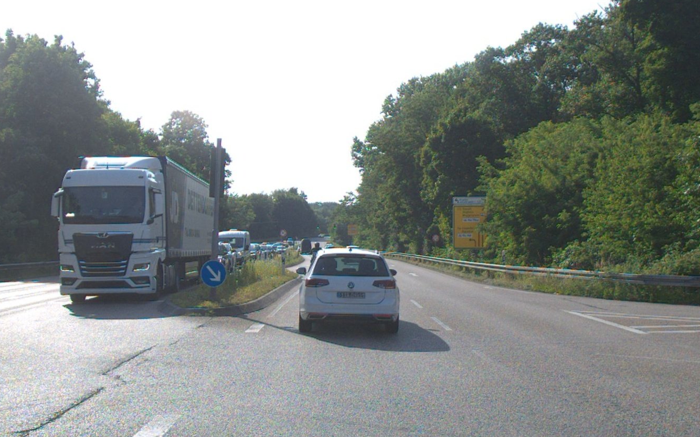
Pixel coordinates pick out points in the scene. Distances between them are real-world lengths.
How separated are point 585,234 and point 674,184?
1095cm

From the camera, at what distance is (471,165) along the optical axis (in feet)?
233

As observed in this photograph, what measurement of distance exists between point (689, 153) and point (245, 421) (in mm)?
26308

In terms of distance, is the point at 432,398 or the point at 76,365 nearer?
the point at 432,398

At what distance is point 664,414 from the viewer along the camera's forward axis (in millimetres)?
7975

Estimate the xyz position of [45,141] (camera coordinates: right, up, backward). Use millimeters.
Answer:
(-19842, 4785, -55235)

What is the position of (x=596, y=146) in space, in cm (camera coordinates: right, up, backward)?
(1300, 359, -4491)

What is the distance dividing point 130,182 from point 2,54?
53999 millimetres

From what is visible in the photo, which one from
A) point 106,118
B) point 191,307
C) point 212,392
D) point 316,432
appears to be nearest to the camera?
point 316,432

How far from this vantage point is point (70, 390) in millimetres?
8721

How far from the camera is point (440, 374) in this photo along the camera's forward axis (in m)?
10.1

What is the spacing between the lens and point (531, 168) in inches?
1786

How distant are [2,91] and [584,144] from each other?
3750 cm

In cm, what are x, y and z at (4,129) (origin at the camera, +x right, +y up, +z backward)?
(-2296, 567, -5640)

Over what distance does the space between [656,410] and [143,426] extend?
15.7 ft

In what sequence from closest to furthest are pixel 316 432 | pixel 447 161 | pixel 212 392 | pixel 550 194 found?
pixel 316 432 < pixel 212 392 < pixel 550 194 < pixel 447 161

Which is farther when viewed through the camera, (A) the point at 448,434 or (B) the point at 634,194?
(B) the point at 634,194

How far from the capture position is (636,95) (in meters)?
56.7

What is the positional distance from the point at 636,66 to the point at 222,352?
171 feet

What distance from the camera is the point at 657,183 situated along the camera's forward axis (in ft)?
121

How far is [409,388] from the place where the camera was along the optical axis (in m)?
9.15

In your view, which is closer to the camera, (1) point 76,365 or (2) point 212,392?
(2) point 212,392

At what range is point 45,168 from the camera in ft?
182
